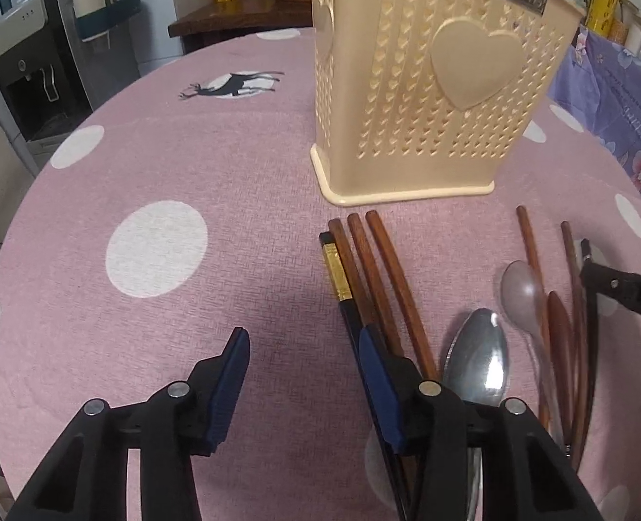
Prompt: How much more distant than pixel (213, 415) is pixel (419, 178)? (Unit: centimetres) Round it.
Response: 10 centimetres

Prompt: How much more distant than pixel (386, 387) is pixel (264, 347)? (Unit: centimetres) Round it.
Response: 5 centimetres

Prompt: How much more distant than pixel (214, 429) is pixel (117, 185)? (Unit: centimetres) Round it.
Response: 12 centimetres

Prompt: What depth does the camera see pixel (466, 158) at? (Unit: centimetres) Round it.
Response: 16 centimetres

